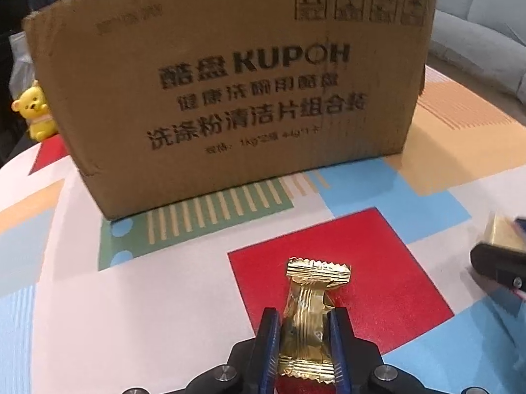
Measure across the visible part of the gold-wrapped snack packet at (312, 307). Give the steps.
Actual span ≈ 4.9 cm
Edges: (302, 377), (320, 261)
Apparent span = √((320 − 302)² + (377 − 261)²) = 117 px
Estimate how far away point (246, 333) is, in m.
0.14
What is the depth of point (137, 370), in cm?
12.1
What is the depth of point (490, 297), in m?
0.14
